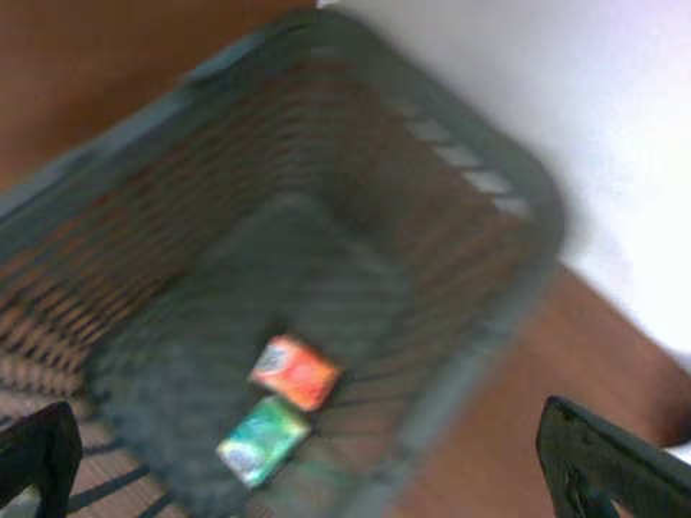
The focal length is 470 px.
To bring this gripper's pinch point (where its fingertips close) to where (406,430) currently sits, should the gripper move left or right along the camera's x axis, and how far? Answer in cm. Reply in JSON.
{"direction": "right", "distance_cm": 4.7}

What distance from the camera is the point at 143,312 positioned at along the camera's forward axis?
1.659 ft

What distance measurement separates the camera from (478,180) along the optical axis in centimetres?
42.8

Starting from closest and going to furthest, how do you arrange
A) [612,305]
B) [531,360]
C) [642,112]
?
1. [642,112]
2. [531,360]
3. [612,305]

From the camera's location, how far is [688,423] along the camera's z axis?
65.7cm

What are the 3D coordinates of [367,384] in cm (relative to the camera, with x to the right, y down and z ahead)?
(2.5, 14.4, 53.8)

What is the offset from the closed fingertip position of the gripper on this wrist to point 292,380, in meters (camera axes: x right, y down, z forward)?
(-0.050, 0.099, 0.411)

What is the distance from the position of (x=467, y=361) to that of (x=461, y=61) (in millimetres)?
463

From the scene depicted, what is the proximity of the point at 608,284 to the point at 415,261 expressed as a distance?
329mm

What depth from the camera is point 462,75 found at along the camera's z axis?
64.8 cm

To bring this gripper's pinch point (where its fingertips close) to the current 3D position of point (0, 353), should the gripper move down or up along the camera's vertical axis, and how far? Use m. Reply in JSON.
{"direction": "down", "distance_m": 0.038}

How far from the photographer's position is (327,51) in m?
0.448

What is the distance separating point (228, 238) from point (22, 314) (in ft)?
0.828

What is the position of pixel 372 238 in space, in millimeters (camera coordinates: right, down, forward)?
(32, -26, 595)

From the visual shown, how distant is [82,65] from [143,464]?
391 mm

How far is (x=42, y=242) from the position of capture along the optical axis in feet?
1.050

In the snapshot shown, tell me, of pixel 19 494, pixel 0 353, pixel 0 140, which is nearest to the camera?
pixel 19 494

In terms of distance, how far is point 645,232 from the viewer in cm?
60.6

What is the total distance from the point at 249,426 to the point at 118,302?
0.185 meters

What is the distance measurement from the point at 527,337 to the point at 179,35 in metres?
0.574

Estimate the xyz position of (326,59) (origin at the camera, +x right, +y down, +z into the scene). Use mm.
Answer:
(-20, -194, 454)

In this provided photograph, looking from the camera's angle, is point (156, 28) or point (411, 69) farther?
point (156, 28)

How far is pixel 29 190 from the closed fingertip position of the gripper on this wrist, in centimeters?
29.5

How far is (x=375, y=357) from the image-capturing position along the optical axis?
1.815 ft

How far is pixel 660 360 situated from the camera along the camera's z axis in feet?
2.254

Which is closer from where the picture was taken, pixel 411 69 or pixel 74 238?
pixel 74 238

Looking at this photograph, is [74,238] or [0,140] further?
[0,140]
